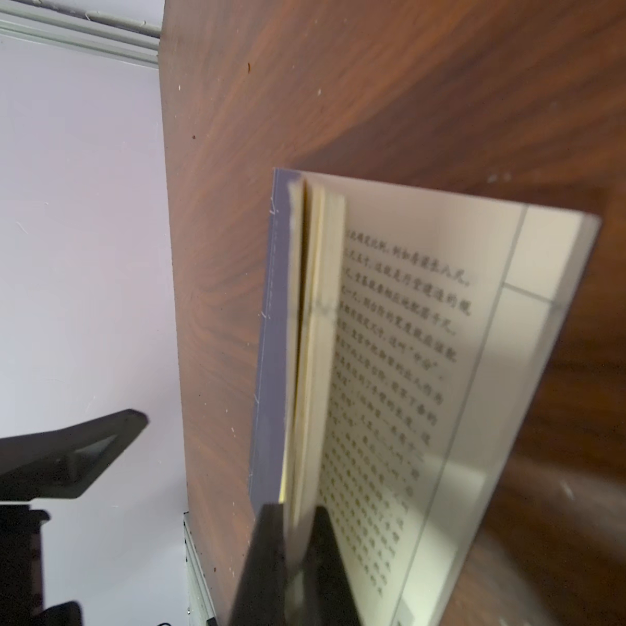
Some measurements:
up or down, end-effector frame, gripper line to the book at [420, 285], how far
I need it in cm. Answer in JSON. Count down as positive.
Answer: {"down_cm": -5.2}
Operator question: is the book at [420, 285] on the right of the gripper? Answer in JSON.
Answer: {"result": true}
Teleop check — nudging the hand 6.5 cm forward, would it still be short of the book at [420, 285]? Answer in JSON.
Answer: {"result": false}
